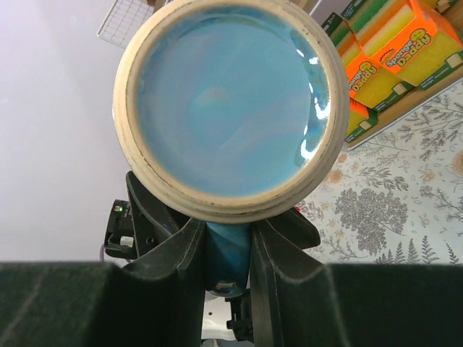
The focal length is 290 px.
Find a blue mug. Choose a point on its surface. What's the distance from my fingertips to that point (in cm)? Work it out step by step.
Where the fingertips would meet: at (229, 213), depth ~ 14.9 cm
Blue mug: at (230, 106), depth ~ 9.4 cm
Ahead = object depth - fingertip depth = 9.4 - 14.9 = -5.5 cm
Right of the fingertips ~ 0.1 cm
Down from the fingertips ~ -4.2 cm
Straight-line distance = sqrt(ahead**2 + right**2 + down**2) = sqrt((-5.5)**2 + 0.1**2 + (-4.2)**2) = 6.9 cm
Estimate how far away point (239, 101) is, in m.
0.094
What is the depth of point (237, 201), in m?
0.093
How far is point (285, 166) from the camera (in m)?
0.095
